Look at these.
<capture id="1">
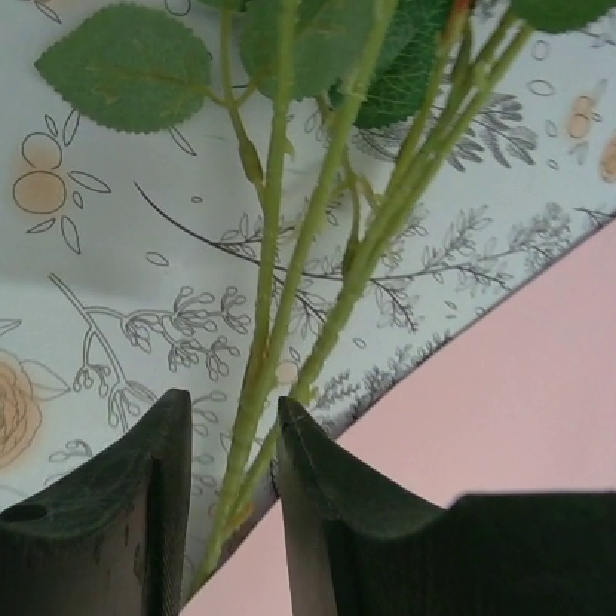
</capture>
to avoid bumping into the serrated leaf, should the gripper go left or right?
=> Right.
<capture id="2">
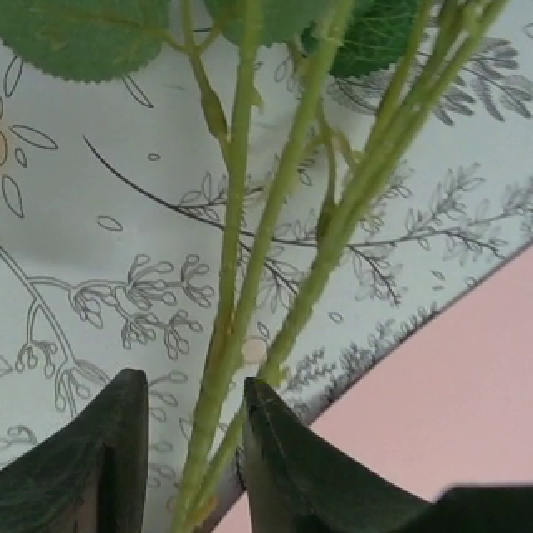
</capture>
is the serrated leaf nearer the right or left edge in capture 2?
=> Left.
